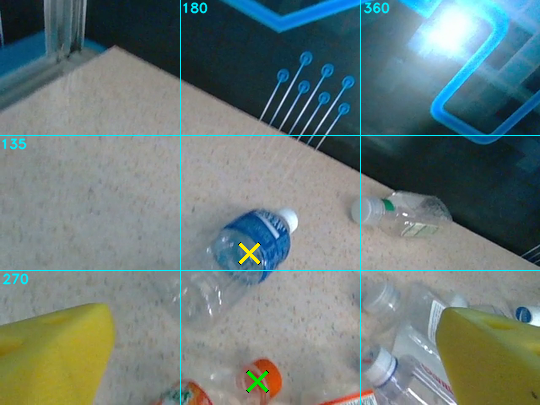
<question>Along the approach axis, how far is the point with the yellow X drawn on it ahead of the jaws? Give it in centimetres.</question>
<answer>16.2 centimetres.</answer>
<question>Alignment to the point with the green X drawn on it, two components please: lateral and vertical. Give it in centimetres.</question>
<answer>1.2 centimetres left, 15.6 centimetres down.</answer>
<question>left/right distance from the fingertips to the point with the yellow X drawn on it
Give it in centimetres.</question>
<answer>2.2 centimetres left.</answer>
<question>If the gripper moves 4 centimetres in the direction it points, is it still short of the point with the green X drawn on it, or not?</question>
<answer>Yes.</answer>
